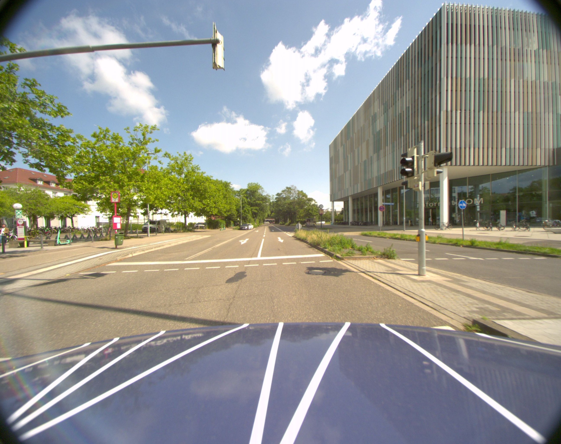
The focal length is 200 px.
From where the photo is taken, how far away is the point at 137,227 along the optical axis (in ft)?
127

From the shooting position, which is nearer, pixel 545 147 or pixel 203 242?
pixel 203 242

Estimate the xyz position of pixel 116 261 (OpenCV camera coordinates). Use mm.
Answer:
(-7466, 1659, 8900)

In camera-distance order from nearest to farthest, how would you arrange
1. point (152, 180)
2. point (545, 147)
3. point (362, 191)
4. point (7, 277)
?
point (7, 277) → point (152, 180) → point (545, 147) → point (362, 191)

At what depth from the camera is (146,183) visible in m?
17.4

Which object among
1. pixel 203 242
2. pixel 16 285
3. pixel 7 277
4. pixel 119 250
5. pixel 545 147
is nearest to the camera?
pixel 16 285

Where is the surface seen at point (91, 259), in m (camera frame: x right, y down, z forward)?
(-8.67, 1.59, 8.97)

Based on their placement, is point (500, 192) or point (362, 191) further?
point (362, 191)

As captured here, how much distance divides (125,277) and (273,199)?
6284 centimetres

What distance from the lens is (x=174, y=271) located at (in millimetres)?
7334

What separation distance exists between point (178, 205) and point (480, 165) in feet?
132

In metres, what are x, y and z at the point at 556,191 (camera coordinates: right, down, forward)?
(35.31, -4.13, 25.30)

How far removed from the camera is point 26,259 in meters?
8.84

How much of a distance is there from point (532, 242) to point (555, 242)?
1095mm

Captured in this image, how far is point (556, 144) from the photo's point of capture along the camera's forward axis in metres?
25.5

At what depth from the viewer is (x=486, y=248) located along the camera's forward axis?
10.8m

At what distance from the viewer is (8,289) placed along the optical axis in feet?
18.8

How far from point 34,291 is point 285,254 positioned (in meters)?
8.47

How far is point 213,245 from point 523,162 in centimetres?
3904

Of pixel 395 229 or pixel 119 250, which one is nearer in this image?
pixel 119 250

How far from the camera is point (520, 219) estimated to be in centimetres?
2764

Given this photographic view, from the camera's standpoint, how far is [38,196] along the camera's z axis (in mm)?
23373

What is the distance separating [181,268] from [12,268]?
6.19 m
